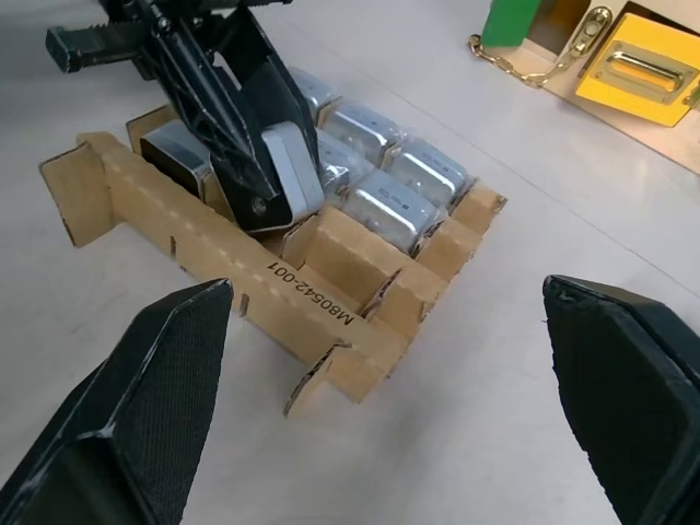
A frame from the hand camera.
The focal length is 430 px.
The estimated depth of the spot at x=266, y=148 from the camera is 6.7 inches.
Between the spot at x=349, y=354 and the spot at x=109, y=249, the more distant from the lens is the spot at x=109, y=249.
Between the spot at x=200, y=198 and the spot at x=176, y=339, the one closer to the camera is the spot at x=176, y=339.
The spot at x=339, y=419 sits 7.7 inches from the camera.
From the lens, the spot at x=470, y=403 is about 8.5 inches away.
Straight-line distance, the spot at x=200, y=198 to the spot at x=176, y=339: 5.7 inches.
